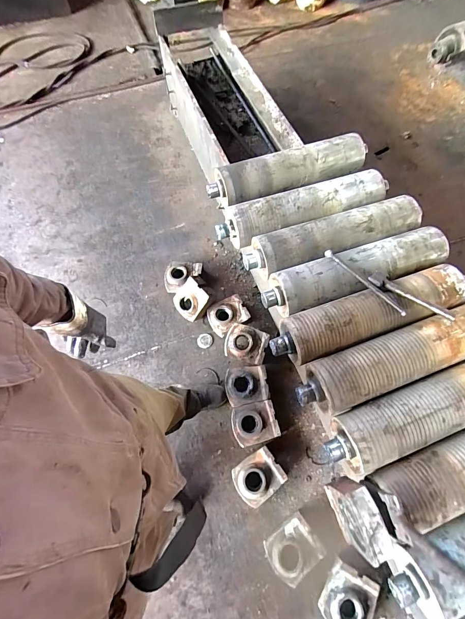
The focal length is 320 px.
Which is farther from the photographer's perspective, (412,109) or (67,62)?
(412,109)

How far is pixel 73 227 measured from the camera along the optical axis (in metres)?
1.755

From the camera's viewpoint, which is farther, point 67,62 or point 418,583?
point 67,62

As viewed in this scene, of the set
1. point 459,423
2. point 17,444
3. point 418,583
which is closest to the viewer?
point 17,444

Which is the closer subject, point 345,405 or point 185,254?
point 345,405

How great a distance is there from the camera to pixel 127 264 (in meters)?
1.674

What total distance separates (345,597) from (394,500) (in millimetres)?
684

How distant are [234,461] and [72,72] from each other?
246.0cm

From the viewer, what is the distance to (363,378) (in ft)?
2.860

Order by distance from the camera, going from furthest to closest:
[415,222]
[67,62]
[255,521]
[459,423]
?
[67,62] → [255,521] → [415,222] → [459,423]

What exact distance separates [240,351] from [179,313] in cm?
37.9

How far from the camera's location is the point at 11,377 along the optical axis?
21.0 cm

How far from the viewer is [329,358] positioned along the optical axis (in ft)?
3.091

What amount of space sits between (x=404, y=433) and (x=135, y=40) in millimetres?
2561

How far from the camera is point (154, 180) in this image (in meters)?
1.843

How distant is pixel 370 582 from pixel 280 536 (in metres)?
0.332

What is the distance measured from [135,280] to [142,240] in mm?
251

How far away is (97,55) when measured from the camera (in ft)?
6.407

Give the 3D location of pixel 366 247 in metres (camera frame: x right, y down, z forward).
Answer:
(0.461, -0.213, 1.062)

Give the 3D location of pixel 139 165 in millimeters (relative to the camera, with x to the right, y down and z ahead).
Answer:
(-545, -848, 1863)

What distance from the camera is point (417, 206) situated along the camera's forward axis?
3.623 feet

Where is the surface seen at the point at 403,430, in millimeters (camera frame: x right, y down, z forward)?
(447, 315, 817)

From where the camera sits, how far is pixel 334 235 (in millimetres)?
1082
